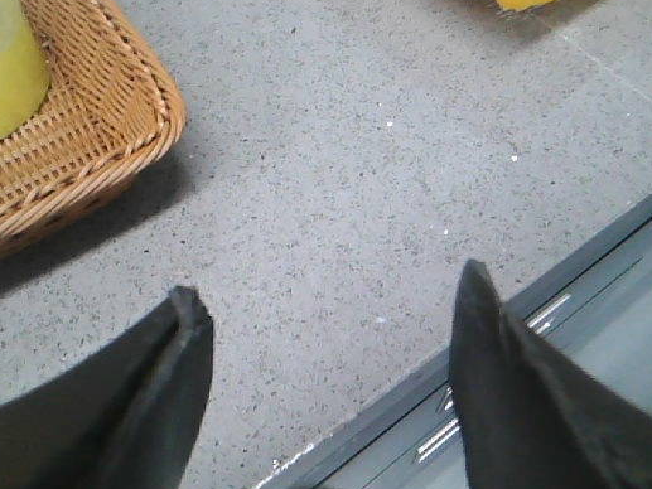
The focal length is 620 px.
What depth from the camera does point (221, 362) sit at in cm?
31.7

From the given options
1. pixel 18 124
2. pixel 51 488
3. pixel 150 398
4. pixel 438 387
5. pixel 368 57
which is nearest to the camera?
pixel 51 488

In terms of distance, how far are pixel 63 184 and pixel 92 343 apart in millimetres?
83

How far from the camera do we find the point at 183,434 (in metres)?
0.103

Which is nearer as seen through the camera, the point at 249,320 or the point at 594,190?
the point at 249,320

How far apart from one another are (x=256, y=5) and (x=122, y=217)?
0.198 meters

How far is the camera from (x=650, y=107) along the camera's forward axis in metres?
0.396

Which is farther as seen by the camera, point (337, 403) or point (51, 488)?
point (337, 403)

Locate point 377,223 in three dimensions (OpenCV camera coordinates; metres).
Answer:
(0.030, -0.012, 0.356)

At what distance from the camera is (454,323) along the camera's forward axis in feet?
0.393

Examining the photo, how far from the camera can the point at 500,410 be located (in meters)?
0.099

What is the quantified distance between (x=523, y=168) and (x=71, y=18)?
0.295 metres

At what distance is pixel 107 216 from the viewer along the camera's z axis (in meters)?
0.360

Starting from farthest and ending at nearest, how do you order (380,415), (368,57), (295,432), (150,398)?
(368,57) > (380,415) > (295,432) > (150,398)

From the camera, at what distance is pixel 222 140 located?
38.8 cm

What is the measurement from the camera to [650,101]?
399 millimetres

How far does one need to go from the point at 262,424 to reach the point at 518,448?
22.4cm

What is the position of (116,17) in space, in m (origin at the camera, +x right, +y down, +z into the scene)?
(-0.119, -0.130, 0.349)

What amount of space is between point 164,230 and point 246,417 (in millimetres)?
117

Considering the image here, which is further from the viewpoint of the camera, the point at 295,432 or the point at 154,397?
the point at 295,432

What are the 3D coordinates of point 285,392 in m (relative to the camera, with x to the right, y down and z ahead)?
(-0.019, 0.071, 0.308)

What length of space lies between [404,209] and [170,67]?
19.3 cm

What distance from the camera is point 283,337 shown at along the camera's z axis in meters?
0.322
